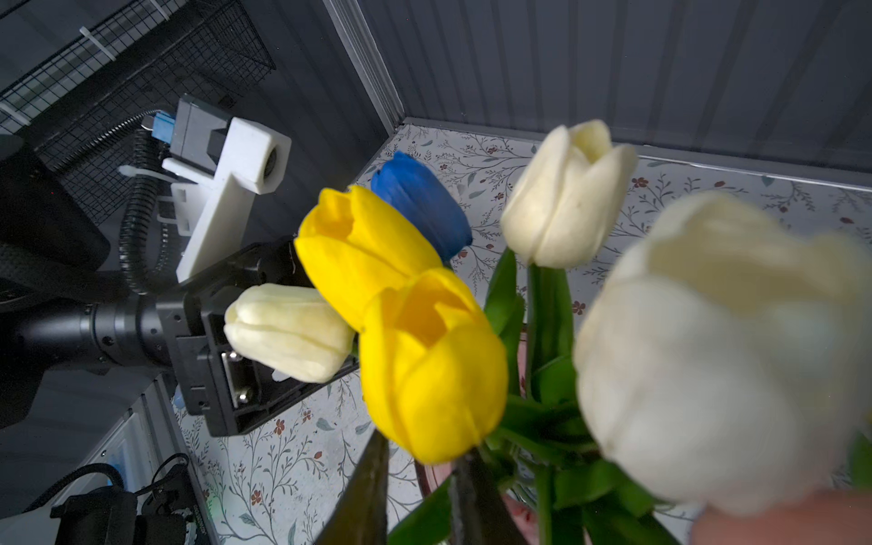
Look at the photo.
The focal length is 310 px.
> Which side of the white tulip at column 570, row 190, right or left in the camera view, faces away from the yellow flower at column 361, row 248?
Right.
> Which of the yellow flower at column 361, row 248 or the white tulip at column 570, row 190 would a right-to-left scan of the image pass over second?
The yellow flower.
